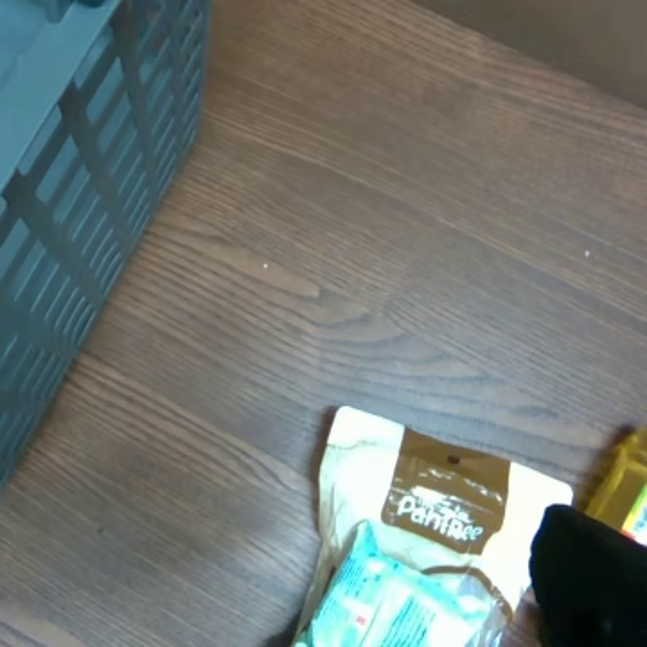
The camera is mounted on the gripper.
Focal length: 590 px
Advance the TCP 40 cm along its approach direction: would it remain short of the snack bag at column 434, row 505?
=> No.
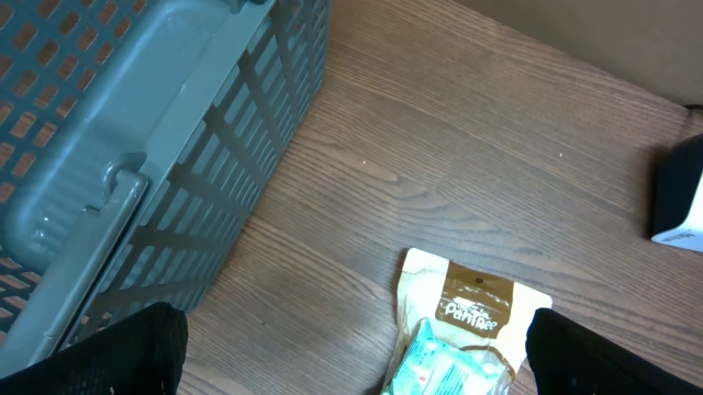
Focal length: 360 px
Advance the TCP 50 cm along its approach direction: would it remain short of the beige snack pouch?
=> No.
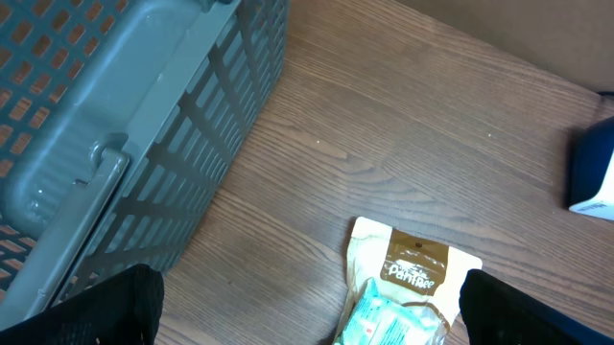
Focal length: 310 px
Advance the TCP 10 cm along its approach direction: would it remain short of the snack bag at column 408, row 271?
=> Yes.
